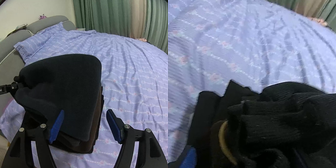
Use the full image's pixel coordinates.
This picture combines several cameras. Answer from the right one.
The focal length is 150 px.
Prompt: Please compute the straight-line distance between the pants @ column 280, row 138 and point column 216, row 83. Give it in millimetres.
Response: 262 mm

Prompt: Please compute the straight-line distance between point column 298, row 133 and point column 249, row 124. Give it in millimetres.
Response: 37 mm

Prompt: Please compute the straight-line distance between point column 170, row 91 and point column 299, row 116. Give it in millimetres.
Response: 258 mm

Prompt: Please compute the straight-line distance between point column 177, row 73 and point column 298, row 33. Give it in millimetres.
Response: 770 mm

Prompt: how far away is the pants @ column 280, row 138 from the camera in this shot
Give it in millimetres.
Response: 97 mm

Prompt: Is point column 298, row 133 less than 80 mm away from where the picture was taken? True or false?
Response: False

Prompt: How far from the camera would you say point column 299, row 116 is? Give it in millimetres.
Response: 105 mm

